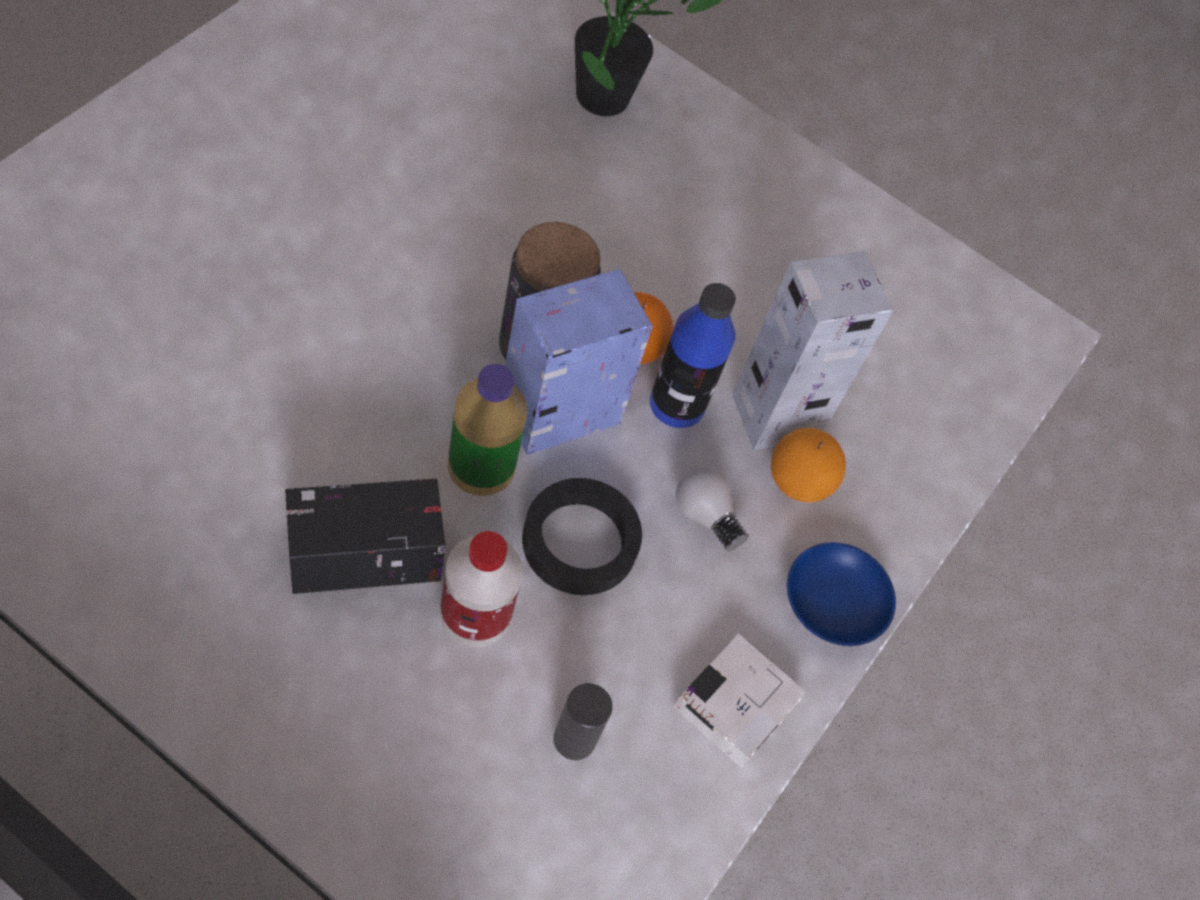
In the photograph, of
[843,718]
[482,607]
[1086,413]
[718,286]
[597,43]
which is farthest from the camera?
[1086,413]

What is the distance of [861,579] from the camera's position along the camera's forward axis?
1.27 meters

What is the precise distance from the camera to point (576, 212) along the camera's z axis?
144.6 cm

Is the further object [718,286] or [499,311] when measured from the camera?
[499,311]

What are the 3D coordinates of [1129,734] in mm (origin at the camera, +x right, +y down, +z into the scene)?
(861, 463, 2244)

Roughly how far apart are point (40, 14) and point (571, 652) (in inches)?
80.78

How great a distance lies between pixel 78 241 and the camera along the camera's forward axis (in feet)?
4.37

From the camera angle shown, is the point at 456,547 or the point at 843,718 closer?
the point at 456,547

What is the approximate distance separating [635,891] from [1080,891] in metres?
1.26

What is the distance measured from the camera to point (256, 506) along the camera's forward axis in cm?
122.2

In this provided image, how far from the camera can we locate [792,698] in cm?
118.2

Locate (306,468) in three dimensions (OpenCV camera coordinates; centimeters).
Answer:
(-26.6, 1.7, 124.8)

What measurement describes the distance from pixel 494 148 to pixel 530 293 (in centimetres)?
31.3

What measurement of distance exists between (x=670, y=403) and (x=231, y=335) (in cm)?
42.0

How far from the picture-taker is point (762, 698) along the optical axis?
3.864ft

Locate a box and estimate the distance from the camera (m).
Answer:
[739, 699], 1.174 m

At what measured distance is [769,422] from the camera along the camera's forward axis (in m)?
1.29

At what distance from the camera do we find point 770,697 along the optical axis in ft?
3.87
